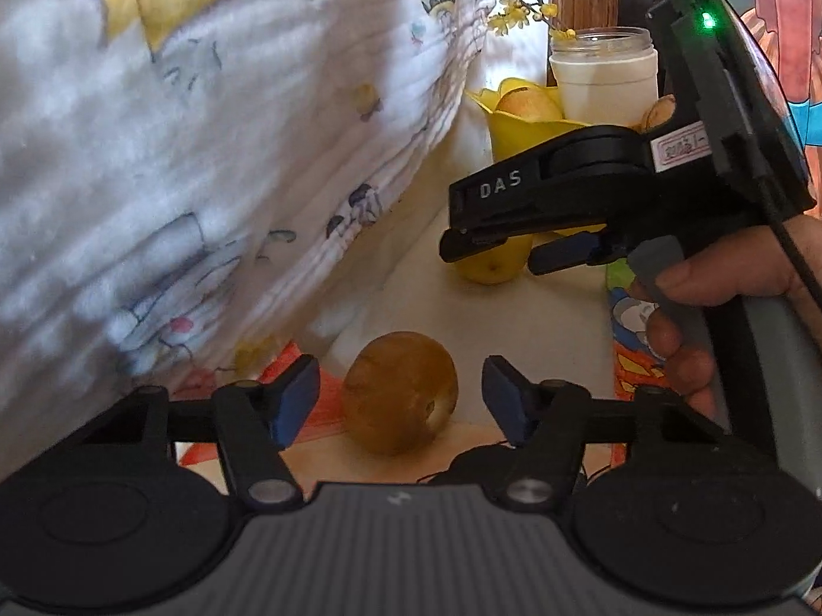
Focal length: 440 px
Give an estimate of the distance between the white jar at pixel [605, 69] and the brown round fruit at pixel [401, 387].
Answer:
237 mm.
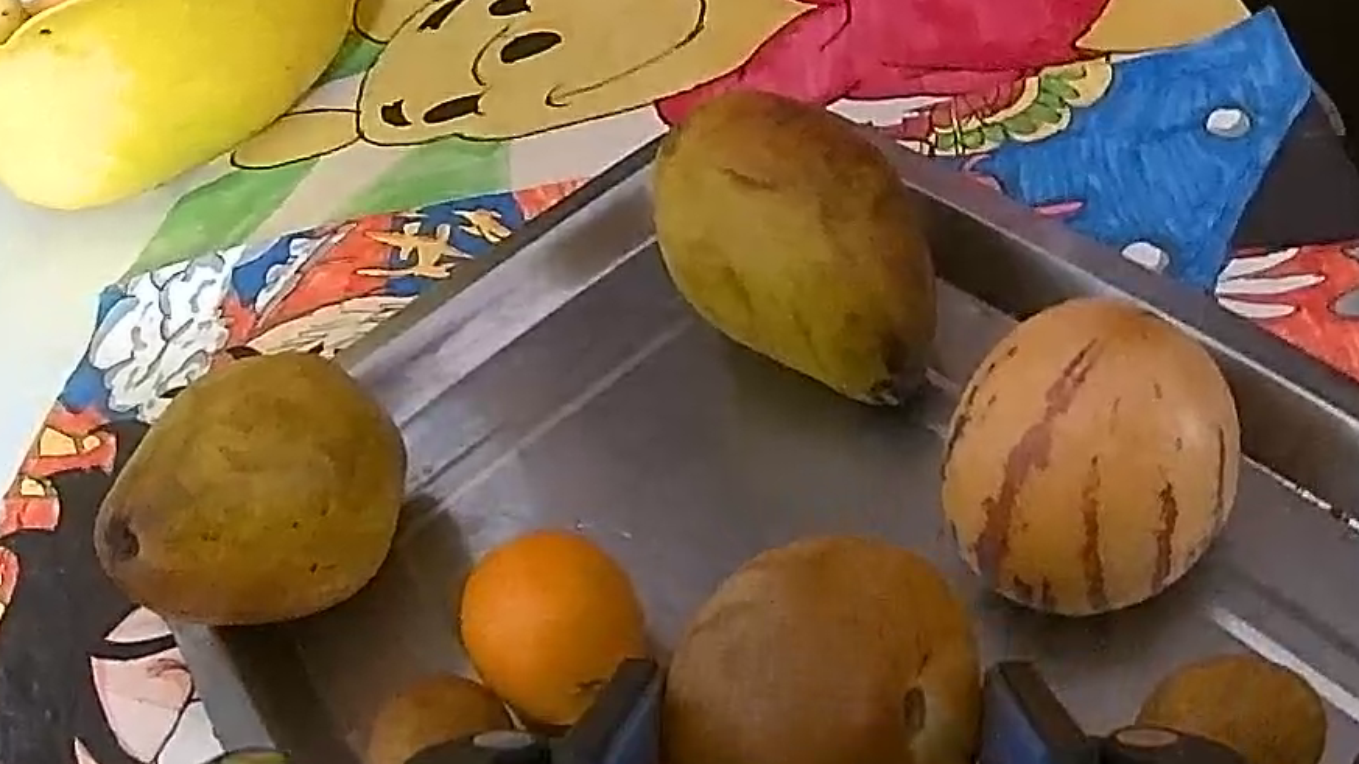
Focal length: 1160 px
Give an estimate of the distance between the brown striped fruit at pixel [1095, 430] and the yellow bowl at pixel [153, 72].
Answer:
323 mm.
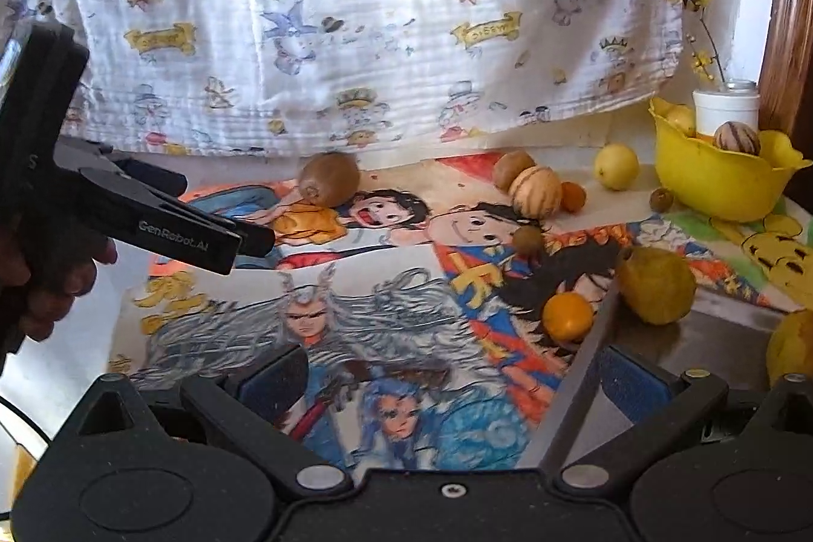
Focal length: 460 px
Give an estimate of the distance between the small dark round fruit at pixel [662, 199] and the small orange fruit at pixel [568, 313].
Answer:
257 mm.
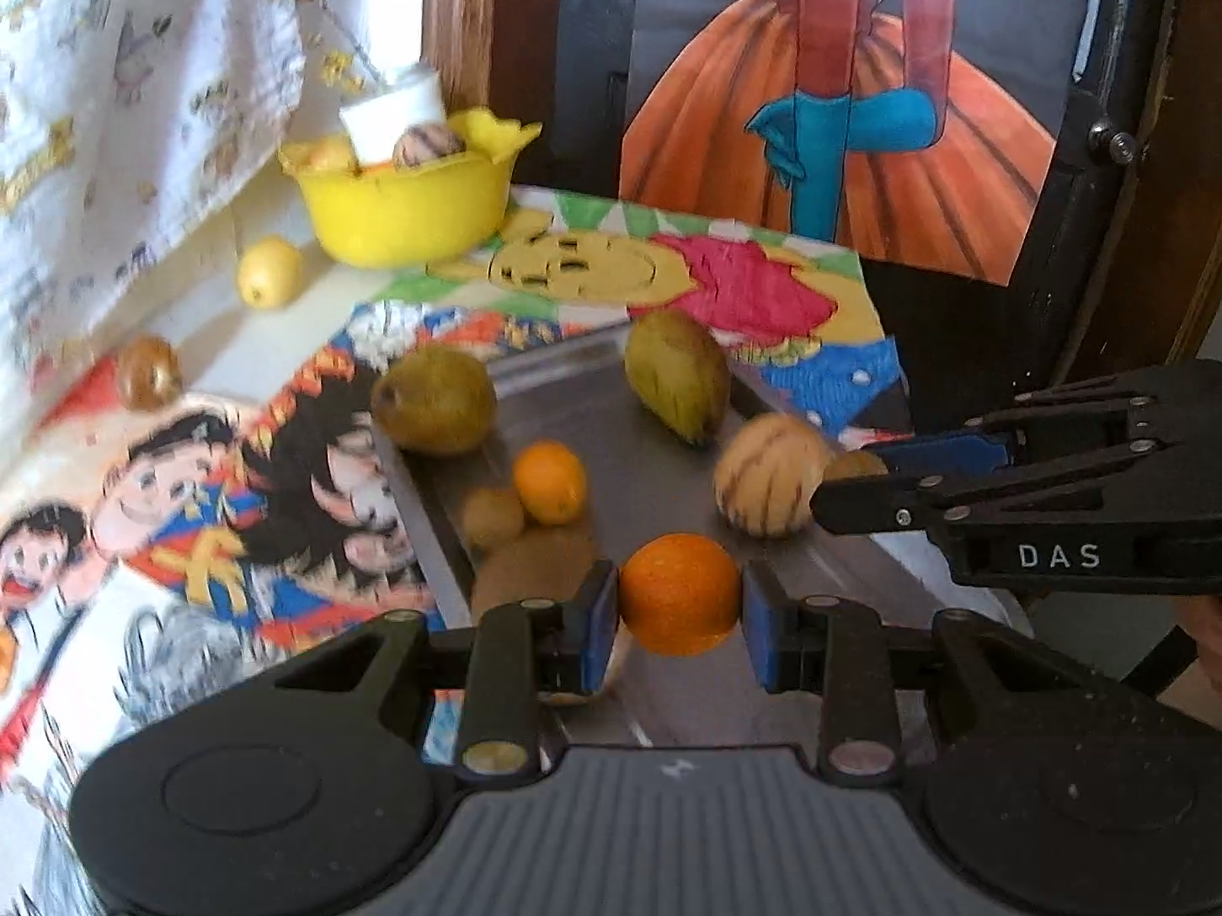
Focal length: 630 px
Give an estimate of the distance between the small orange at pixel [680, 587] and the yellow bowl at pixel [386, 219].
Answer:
383 mm.
